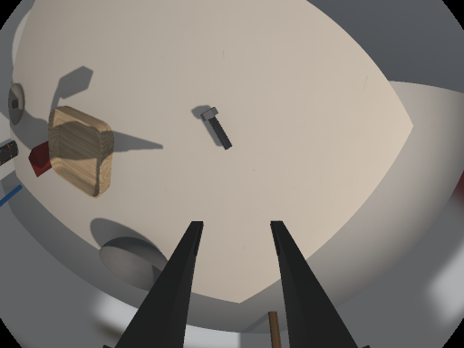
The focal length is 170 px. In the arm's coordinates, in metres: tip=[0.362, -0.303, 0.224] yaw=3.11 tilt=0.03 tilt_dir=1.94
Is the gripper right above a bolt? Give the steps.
Bolt: pixel (217, 127)
Where the gripper would land: (235, 159)
Gap right in the image ~ -0.023 m
Gap up in the image ~ 0.049 m
Image right, in the arm's axes = (cos(yaw), sin(yaw)) = (cos(3.11), sin(3.11)) = (-1.000, 0.032)
Image up, in the arm's axes = (-sin(yaw), cos(yaw)) = (-0.032, -1.000)
Move = gap right * image right + gap up * image up = -0.023 * (-1.000, 0.032) + 0.049 * (-0.032, -1.000) = (0.021, -0.050) m
New position = tip + move = (0.362, -0.303) + (0.021, -0.050) = (0.383, -0.353) m
Length of the move = sqrt(0.021**2 + (-0.050)**2) = 0.054 m
Lined up (within 0.02 m)? 0.054 >= 0.02, so no
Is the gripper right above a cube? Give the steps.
Cube: pixel (43, 159)
Where the gripper would land: (235, 159)
Gap right in the image ~ -0.399 m
Gap up in the image ~ 0.037 m
Image right, in the arm's axes = (cos(yaw), sin(yaw)) = (cos(3.11), sin(3.11)) = (-1.000, 0.032)
Image up, in the arm's axes = (-sin(yaw), cos(yaw)) = (-0.032, -1.000)
Move = gap right * image right + gap up * image up = -0.399 * (-1.000, 0.032) + 0.037 * (-0.032, -1.000) = (0.398, -0.050) m
New position = tip + move = (0.362, -0.303) + (0.398, -0.050) = (0.760, -0.353) m
Length of the move = sqrt(0.398**2 + (-0.050)**2) = 0.401 m
Lined up (within 0.02 m)? 0.401 >= 0.02, so no
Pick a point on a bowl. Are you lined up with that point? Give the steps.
Bowl: pixel (132, 264)
Where the gripper would land: (235, 159)
Gap right in the image ~ -0.269 m
Gap up in the image ~ -0.271 m
Image right, in the arm's axes = (cos(yaw), sin(yaw)) = (cos(3.11), sin(3.11)) = (-1.000, 0.032)
Image up, in the arm's axes = (-sin(yaw), cos(yaw)) = (-0.032, -1.000)
Move = gap right * image right + gap up * image up = -0.269 * (-1.000, 0.032) + (-0.271) * (-0.032, -1.000) = (0.278, 0.262) m
New position = tip + move = (0.362, -0.303) + (0.278, 0.262) = (0.640, -0.041) m
Length of the move = sqrt(0.278**2 + 0.262**2) = 0.382 m
Lined up (within 0.02 m)? 0.382 >= 0.02, so no
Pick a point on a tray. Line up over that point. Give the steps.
Tray: pixel (81, 149)
Where the gripper would land: (235, 159)
Gap right in the image ~ -0.284 m
Gap up in the image ~ 0.033 m
Image right, in the arm's axes = (cos(yaw), sin(yaw)) = (cos(3.11), sin(3.11)) = (-1.000, 0.032)
Image up, in the arm's axes = (-sin(yaw), cos(yaw)) = (-0.032, -1.000)
Move = gap right * image right + gap up * image up = -0.284 * (-1.000, 0.032) + 0.033 * (-0.032, -1.000) = (0.283, -0.042) m
New position = tip + move = (0.362, -0.303) + (0.283, -0.042) = (0.645, -0.345) m
Length of the move = sqrt(0.283**2 + (-0.042)**2) = 0.286 m
Lined up already (within 0.02 m)? 0.286 >= 0.02, so no
